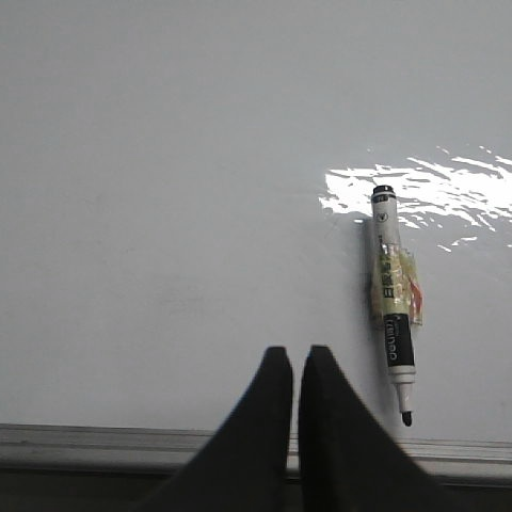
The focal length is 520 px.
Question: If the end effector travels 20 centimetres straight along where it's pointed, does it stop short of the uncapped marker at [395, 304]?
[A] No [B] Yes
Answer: A

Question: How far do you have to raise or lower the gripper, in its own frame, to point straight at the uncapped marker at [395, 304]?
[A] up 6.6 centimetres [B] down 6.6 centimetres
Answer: B

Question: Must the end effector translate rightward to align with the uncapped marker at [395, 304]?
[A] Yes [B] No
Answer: A

